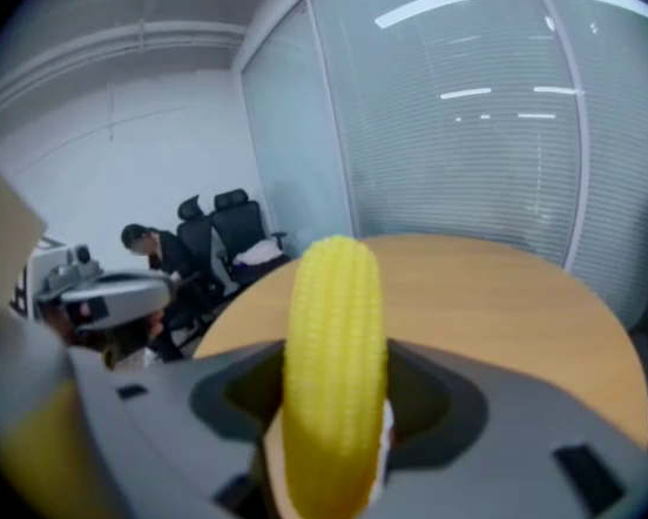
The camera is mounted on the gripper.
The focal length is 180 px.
the camera and the corn cob @ 331,372 more than 0.2m apart?
Answer: no
Is it the spot at 359,119 or the spot at 344,164 that's closer to the camera?
Answer: the spot at 359,119
Between the spot at 242,181 and the spot at 194,194, which is nearer the lens?
Answer: the spot at 194,194
